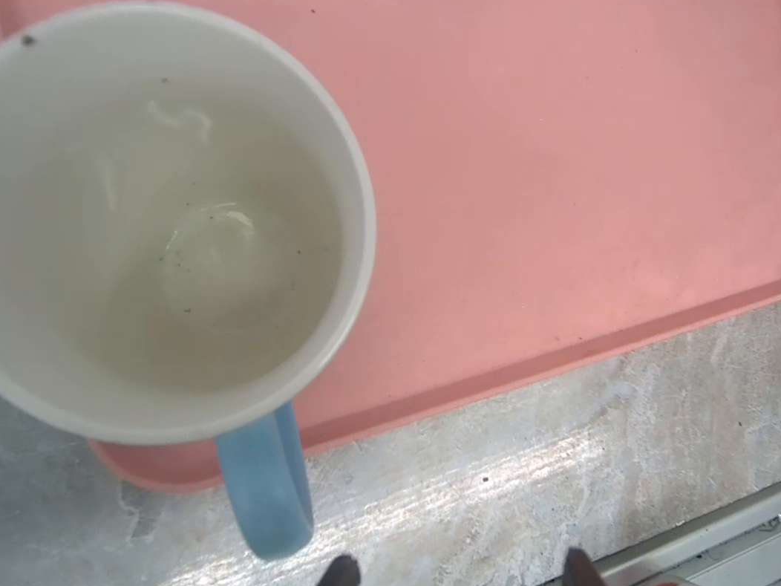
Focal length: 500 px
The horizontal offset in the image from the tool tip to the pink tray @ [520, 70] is 3.1 cm to the right.
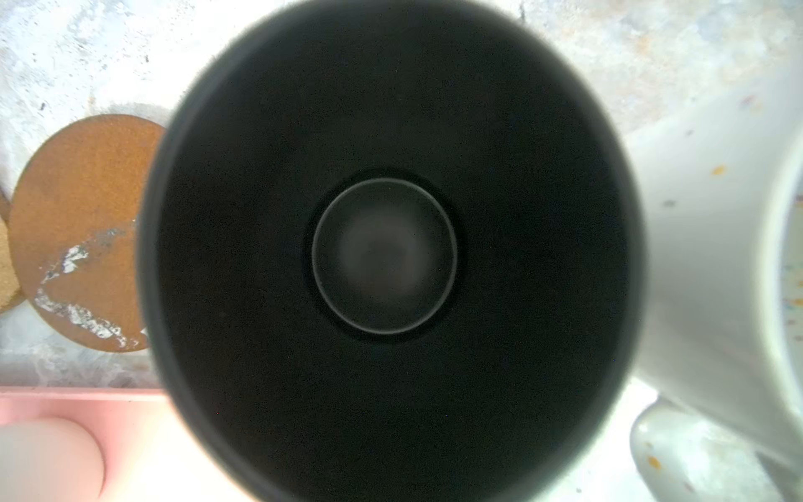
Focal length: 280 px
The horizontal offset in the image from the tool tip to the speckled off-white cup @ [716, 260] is 6.2 cm to the right.
